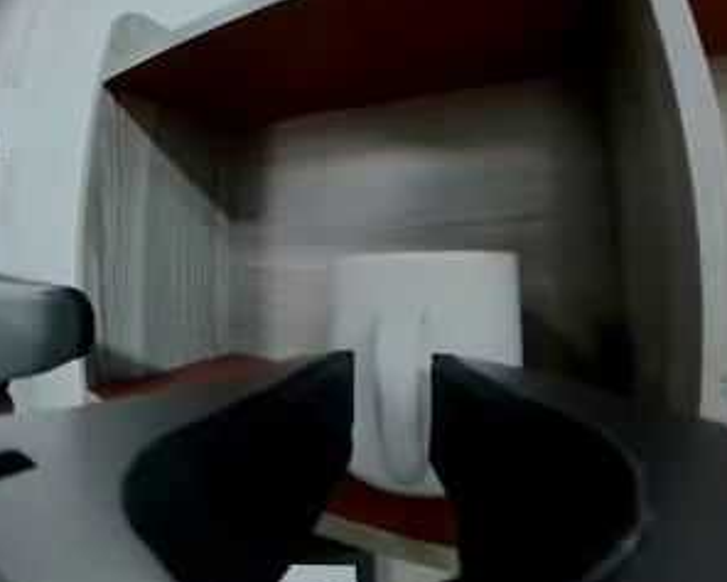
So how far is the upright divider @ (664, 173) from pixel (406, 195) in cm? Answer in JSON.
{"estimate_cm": 17.4}
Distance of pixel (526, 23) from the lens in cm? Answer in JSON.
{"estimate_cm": 13.1}
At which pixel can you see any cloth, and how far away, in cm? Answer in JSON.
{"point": null, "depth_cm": null}
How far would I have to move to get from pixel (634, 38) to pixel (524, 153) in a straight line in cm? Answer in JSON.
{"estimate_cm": 12.2}
